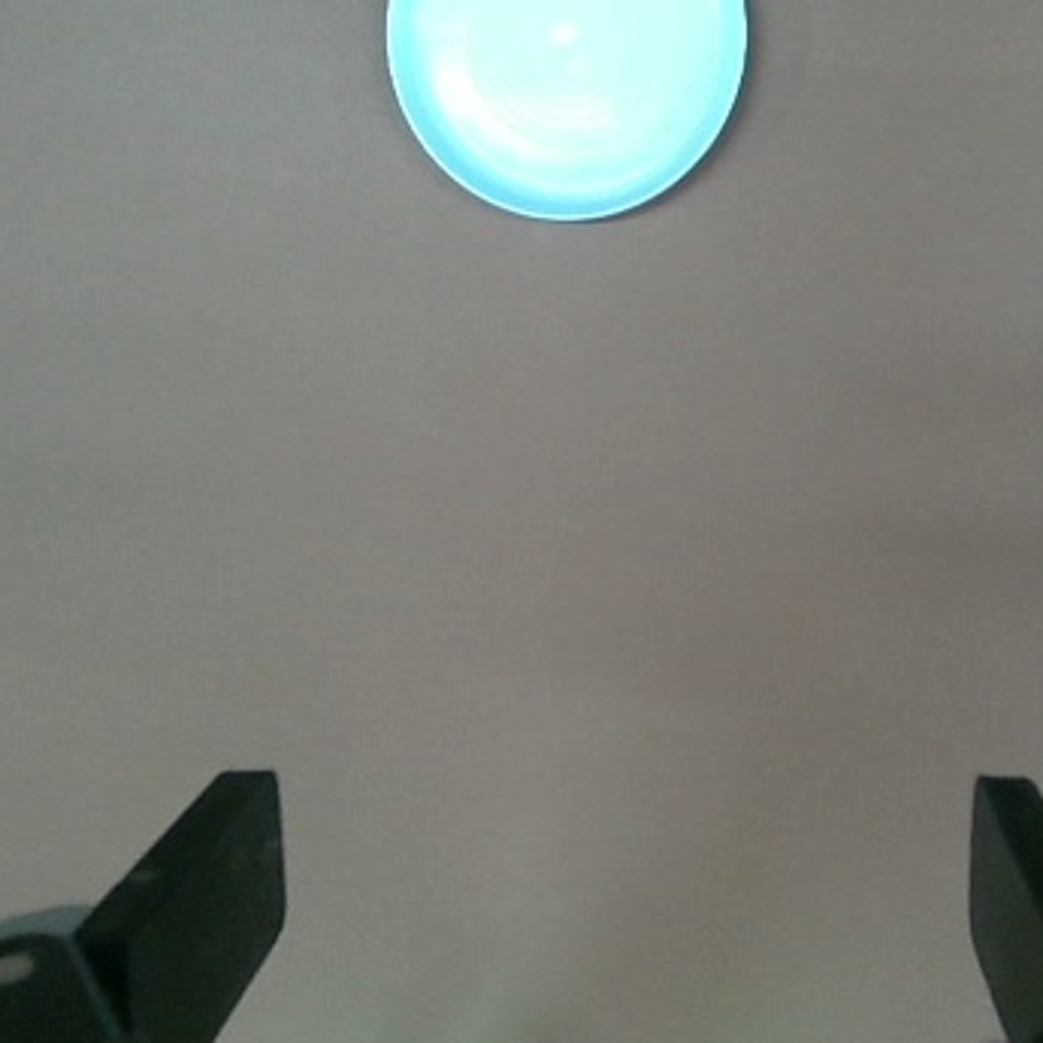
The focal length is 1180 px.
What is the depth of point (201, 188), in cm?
63.6
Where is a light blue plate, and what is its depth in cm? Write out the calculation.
Pixel: (563, 7)
Endpoints: (388, 33), (745, 33)
Size in the image = 745 - 388 = 357 px
Actual size: about 18.4 cm
Depth = focal length * actual size / size in the image = 1180 * 18.4 / 357 = 60.8 cm
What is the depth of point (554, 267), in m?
0.631
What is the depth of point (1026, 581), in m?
0.643
